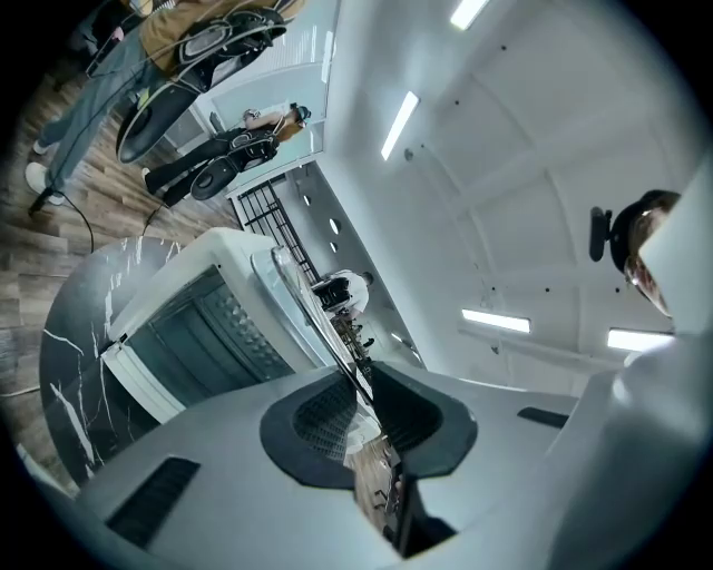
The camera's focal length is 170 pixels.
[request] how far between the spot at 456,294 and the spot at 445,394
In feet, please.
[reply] Roughly 13.5ft
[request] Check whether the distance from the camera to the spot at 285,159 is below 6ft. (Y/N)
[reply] N
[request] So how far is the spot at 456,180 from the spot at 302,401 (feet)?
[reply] Roughly 11.1ft
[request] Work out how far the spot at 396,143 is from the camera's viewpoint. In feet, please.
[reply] Roughly 6.8ft
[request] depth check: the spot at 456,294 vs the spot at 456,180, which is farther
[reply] The spot at 456,294
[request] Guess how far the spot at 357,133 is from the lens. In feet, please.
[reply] Roughly 9.5ft
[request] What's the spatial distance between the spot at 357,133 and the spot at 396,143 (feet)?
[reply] Roughly 4.9ft
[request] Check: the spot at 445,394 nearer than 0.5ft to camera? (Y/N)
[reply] Y
